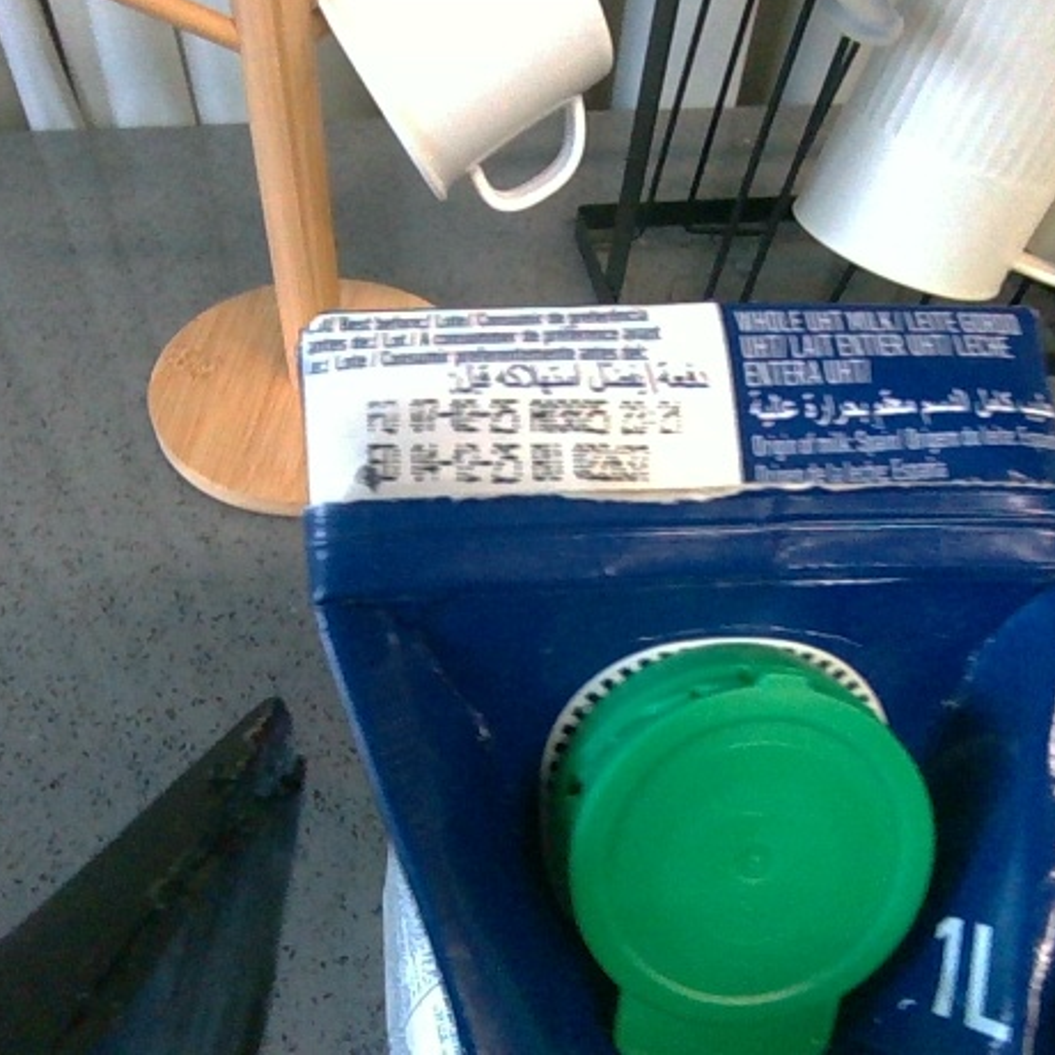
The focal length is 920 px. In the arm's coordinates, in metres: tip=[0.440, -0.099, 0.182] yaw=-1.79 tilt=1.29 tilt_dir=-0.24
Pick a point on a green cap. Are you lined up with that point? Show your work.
Green cap: pixel (732, 835)
Spot straight below the gripper: (582, 711)
Gap right in the image ≈ 0.008 m
Gap up in the image ≈ -0.025 m
Image right, in the arm's axes = (cos(yaw), sin(yaw)) = (cos(-1.79), sin(-1.79)) = (-0.217, -0.976)
Image up, in the arm's axes = (-sin(yaw), cos(yaw)) = (0.976, -0.217)
Move = gap right · image right + gap up · image up = 0.008 · (-0.217, -0.976) + (-0.025) · (0.976, -0.217) = (-0.026, -0.002) m
Target = tip + move = (0.440, -0.099) + (-0.026, -0.002) = (0.414, -0.101) m
Distance to move = √((-0.026)² + (-0.002)²) = 0.026 m
Lined up (within 0.02 m)? 0.026 ≥ 0.02, so no
